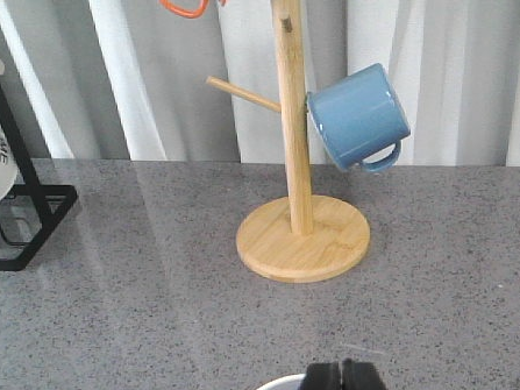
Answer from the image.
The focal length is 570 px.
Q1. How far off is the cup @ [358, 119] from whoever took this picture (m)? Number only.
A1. 0.469

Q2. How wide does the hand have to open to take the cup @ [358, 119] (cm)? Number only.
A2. 6.9

